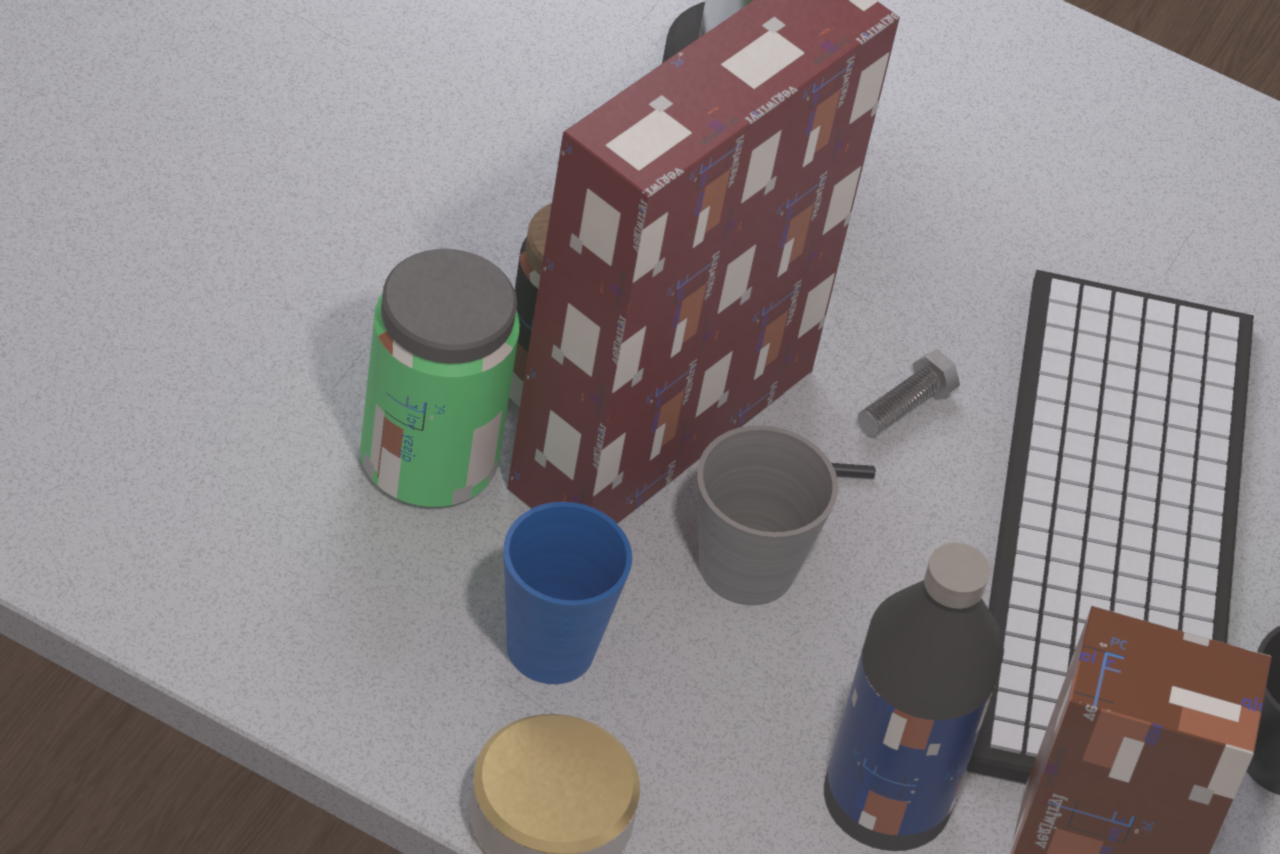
- What's farther from the viewpoint: point (935, 676) or point (866, 173)?
= point (866, 173)
- Any idea how far the keyboard at (1111, 488) is from the jar at (439, 377)? (Unit: m) Roughly is fine. Leave out the unit.
= 0.4
- distance from camera to the cup at (760, 510)? (Unit: m) Roughly is fine. Leave out the unit.
= 2.0
